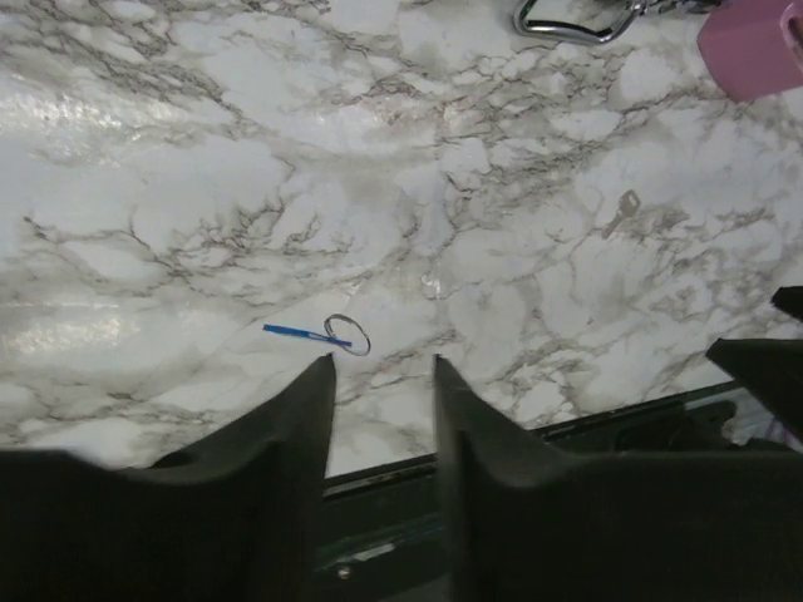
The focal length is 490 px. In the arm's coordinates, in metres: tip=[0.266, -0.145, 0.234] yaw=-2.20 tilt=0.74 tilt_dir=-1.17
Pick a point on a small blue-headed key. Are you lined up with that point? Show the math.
Small blue-headed key: at (305, 334)
Spot straight below the gripper: (261, 260)
Offset right in the picture ≈ 0.028 m
Offset up in the picture ≈ -0.059 m
Picture right, in the arm's axes = (cos(yaw), sin(yaw)) = (cos(-2.20), sin(-2.20)) = (-0.589, -0.808)
Picture up, in the arm's axes = (-sin(yaw), cos(yaw)) = (0.808, -0.589)
Move = offset right × picture right + offset up × picture up = 0.028 × (-0.589, -0.808) + (-0.059) × (0.808, -0.589) = (-0.064, 0.012) m
Target = tip + move = (0.266, -0.145) + (-0.064, 0.012) = (0.202, -0.133) m
Distance to move = √((-0.064)² + 0.012²) = 0.065 m
Lined up (within 0.02 m)? 0.065 ≥ 0.02, so no
